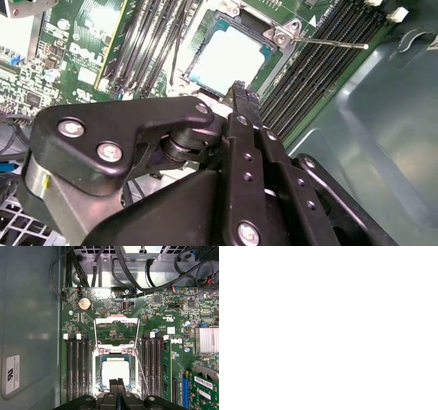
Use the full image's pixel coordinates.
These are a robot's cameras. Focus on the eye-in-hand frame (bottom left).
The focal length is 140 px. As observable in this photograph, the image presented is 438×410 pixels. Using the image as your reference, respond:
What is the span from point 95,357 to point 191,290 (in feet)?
0.654

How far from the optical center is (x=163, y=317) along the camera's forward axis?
22.9 cm

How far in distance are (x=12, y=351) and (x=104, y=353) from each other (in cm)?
13.3

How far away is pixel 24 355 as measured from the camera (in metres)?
0.132

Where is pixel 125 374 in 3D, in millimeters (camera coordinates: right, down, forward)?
(26, 73, 216)

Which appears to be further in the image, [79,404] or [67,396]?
[67,396]

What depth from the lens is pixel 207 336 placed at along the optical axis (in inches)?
8.58

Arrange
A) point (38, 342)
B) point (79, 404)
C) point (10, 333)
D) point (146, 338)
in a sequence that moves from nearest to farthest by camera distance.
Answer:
point (79, 404)
point (10, 333)
point (38, 342)
point (146, 338)

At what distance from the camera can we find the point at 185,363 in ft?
0.740

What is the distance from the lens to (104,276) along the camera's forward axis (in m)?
0.247

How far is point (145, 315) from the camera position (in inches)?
8.97

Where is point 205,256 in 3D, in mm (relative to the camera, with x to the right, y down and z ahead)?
(128, -97, 177)

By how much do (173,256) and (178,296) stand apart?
0.254ft

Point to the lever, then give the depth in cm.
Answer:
[142, 374], 22.1 cm

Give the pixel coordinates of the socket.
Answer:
(97,382)

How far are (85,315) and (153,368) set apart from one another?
0.470 ft

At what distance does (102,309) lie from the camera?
0.230 metres

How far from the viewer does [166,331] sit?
22.8 cm

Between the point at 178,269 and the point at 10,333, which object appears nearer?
the point at 10,333
